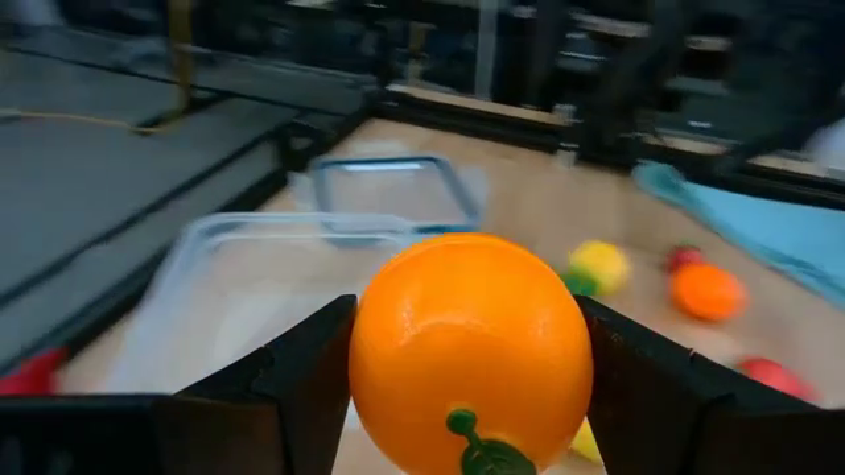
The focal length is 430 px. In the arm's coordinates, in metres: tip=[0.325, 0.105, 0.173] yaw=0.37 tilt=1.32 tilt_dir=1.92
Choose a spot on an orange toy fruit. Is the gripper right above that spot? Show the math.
Orange toy fruit: at (470, 355)
Spot straight below the gripper: (466, 316)
Gap right in the picture ≈ -0.004 m
Gap up in the picture ≈ -0.027 m
Picture right, in the arm's axes = (cos(yaw), sin(yaw)) = (cos(0.37), sin(0.37)) = (0.932, 0.362)
Picture up, in the arm's axes = (-sin(yaw), cos(yaw)) = (-0.362, 0.932)
Move = gap right × picture right + gap up × picture up = -0.004 × (0.932, 0.362) + (-0.027) × (-0.362, 0.932) = (0.006, -0.027) m
New position = tip + move = (0.325, 0.105) + (0.006, -0.027) = (0.331, 0.078) m
Length of the move = √(0.006² + (-0.027)²) = 0.028 m
Lined up (within 0.02 m)? 0.028 ≥ 0.02, so no
